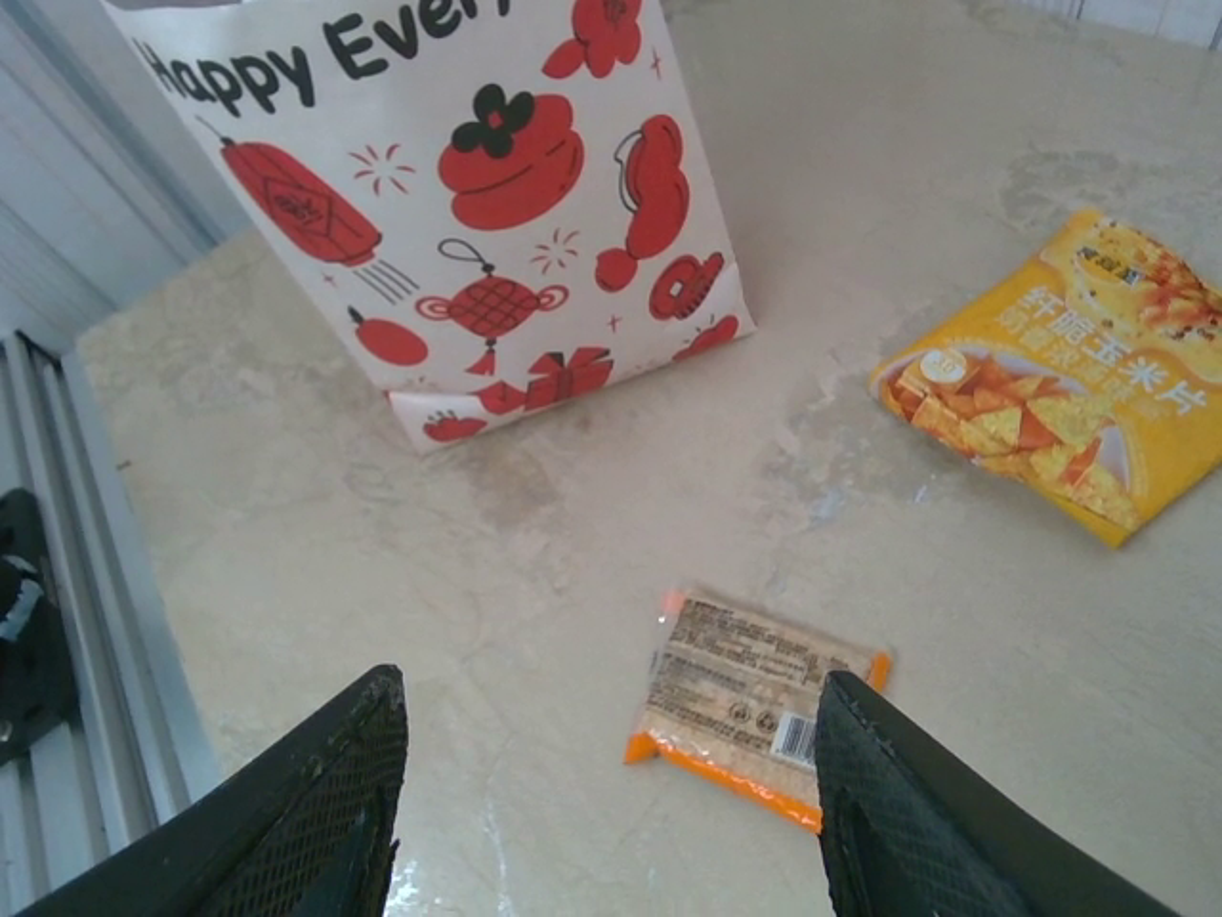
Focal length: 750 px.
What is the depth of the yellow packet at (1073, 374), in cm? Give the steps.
Actual size ≈ 13.0 cm
Opposite edges: (1002, 283), (1173, 501)
Size in pixels = √((1173 - 1002)² + (501 - 283)²) = 277 px
Depth = focal length × actual size / size in pixels = 750 × 13.0 / 277 = 35.2 cm
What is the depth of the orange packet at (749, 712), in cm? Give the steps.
Actual size ≈ 7.0 cm
Opposite edges: (723, 785), (783, 620)
Size in pixels = √((783 - 723)² + (785 - 620)²) = 176 px
Depth = focal length × actual size / size in pixels = 750 × 7.0 / 176 = 29.8 cm
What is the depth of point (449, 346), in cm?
34.3
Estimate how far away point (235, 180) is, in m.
0.28
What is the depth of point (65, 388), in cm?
60.8
